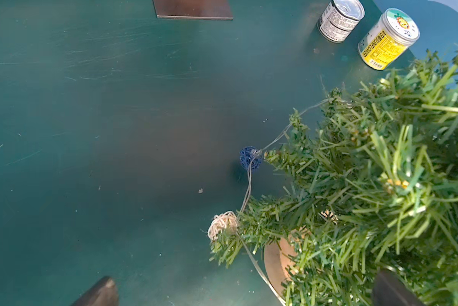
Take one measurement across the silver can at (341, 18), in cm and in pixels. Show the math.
Physical span ~ 6.8 cm
Edge pixels: (327, 6), (353, 28)
Span in the image = sqrt((353 - 327)**2 + (28 - 6)**2) = 34 px
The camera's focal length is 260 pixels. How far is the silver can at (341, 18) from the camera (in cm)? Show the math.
Depth = focal length * physical span / span in the image = 260 * 6.8 / 34 = 52.0 cm
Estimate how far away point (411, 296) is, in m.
0.074
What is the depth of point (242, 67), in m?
0.445
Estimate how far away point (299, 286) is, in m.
0.157
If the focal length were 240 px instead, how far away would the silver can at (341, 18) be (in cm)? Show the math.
Depth = focal length * physical span / span in the image = 240 * 6.8 / 34 = 48.0 cm
